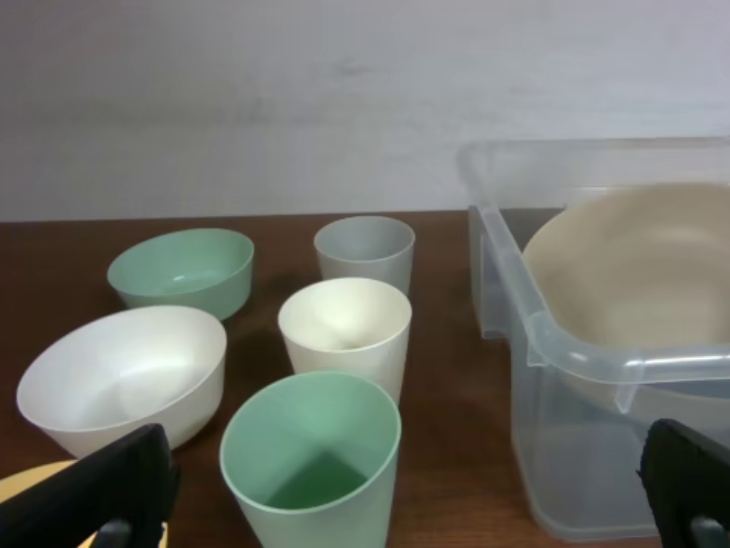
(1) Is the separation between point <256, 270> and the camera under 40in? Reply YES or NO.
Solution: YES
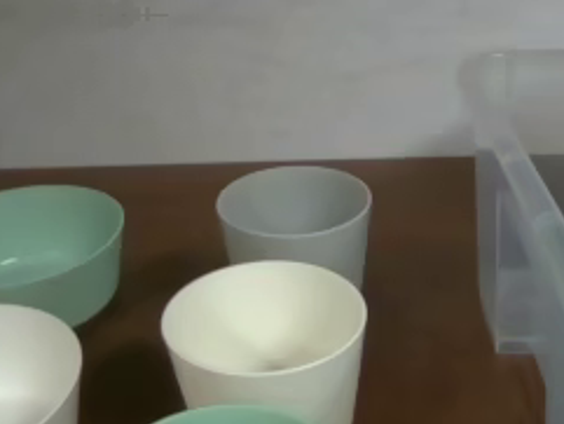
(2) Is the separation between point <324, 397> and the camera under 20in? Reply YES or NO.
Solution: YES
